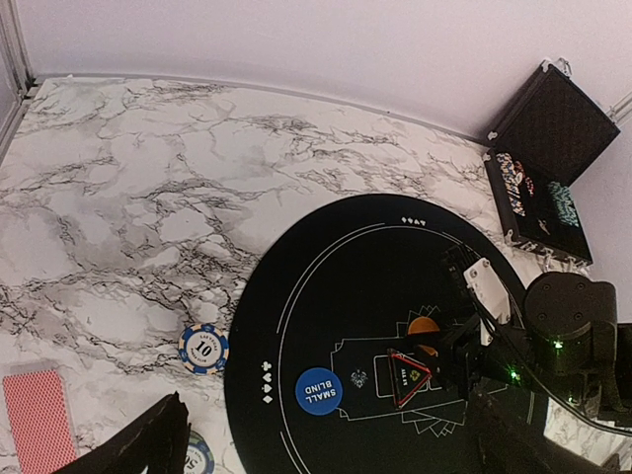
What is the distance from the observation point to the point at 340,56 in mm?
458

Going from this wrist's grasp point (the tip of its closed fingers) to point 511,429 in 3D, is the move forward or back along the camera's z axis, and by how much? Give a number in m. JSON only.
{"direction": "back", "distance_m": 0.027}

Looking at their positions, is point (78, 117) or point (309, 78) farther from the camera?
point (309, 78)

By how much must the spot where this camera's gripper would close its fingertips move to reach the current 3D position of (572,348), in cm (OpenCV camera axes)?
(17.0, 1.8, 8.3)

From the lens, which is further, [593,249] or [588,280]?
[593,249]

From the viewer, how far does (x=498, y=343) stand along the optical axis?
269 millimetres

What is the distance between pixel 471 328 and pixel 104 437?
0.356m

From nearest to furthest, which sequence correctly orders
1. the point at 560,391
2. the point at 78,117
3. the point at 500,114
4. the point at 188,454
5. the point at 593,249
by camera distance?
the point at 560,391 → the point at 188,454 → the point at 78,117 → the point at 500,114 → the point at 593,249

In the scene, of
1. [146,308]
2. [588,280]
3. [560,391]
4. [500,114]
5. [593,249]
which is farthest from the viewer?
[593,249]

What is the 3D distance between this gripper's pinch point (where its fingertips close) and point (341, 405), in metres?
0.245

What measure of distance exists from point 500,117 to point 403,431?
0.608 metres

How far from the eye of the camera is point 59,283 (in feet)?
0.861

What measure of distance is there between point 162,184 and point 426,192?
37.4 centimetres

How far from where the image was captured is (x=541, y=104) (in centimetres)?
49.8

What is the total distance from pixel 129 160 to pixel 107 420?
287 mm

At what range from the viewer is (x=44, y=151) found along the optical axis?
1.008 ft

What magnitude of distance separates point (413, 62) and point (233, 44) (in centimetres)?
28.3

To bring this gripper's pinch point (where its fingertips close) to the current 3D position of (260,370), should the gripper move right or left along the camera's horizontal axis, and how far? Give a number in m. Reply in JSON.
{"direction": "left", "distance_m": 0.061}

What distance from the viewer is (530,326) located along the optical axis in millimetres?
197

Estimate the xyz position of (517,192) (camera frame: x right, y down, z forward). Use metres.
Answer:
(0.367, -0.097, 0.548)

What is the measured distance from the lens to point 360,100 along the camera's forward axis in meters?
0.540

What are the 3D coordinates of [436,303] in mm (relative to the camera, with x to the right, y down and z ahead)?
(147, 77, 407)

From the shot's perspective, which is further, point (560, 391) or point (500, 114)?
point (500, 114)

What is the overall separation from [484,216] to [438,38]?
1.003ft

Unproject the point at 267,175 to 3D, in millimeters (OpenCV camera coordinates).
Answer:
(-69, -85, 405)

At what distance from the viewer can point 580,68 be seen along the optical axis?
1.489 ft

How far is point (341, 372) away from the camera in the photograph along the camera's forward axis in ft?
1.071
